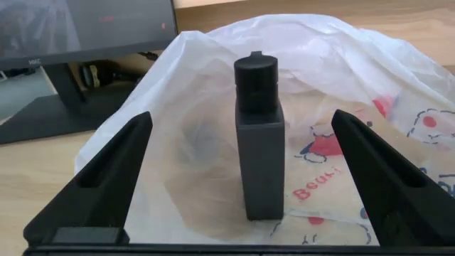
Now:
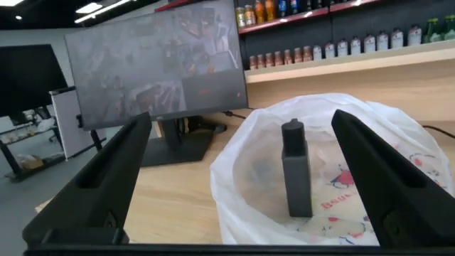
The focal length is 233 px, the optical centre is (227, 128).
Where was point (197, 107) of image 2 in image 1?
[99, 46]
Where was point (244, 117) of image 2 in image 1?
hidden
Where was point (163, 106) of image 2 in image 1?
[39, 42]
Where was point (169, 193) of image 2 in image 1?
[51, 185]
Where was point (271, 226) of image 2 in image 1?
out of view
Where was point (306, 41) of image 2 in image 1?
out of view
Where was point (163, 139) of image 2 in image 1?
[57, 96]
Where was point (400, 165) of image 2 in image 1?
on the gripper
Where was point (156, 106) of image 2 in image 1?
[25, 41]
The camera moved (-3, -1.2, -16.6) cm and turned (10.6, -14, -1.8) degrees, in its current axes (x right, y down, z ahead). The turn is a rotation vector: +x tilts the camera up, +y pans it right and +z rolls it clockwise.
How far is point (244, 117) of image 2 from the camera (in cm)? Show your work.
Same point in image 1: hidden, so can't triangulate
Depth ≈ 72.1 cm
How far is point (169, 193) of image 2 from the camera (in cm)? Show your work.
Same point in image 1: (51, 185)
Lens distortion: small
Corrected for the turn = (51, 185) rotated by (-10.6, 14, 1.8) degrees = (119, 217)
Disparity in x = 119 - 169 = -50 px
Pixels from centre = 119 - 227 = -108 px
Depth = (focal length * move right - pixels from centre * move ahead) / disparity = (233 * (-3) - (-108) * (-16.6)) / (-50) = (-699 - 1792.8) / (-50) = -2491.8 / (-50) = 49.8 cm
